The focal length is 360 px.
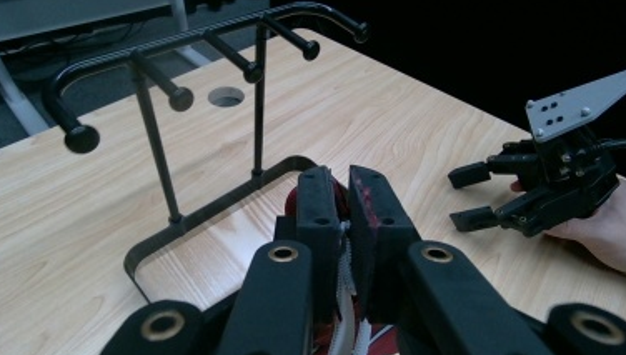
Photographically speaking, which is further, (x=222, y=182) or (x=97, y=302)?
(x=222, y=182)

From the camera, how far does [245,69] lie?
194 mm

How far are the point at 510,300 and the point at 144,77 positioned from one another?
33.9 centimetres

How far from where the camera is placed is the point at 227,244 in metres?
0.323

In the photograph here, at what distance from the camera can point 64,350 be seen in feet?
0.845

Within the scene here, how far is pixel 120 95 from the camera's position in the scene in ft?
5.019

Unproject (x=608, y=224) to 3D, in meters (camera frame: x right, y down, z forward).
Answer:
(0.259, 0.041, 0.322)

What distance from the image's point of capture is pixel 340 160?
0.427 m

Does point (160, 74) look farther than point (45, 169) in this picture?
No

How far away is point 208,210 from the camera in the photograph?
0.331 meters

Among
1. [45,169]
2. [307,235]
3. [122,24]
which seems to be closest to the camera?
[307,235]

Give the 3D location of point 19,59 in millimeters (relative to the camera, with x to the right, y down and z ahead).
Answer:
(-1379, -555, 1643)

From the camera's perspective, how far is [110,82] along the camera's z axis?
1.592 m

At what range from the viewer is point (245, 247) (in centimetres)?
32.3

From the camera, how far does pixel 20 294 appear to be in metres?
0.282

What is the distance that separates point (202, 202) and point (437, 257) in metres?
0.324

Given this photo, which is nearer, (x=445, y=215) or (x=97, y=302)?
(x=97, y=302)

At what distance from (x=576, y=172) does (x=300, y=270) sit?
313 millimetres

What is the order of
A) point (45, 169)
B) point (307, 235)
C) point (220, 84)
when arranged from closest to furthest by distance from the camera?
point (307, 235), point (45, 169), point (220, 84)

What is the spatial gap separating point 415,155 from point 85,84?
1.632m

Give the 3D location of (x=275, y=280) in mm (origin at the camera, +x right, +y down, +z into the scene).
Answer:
(-7, 18, 63)

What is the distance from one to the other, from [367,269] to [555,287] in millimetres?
340

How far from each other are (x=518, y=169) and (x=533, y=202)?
0.056 m
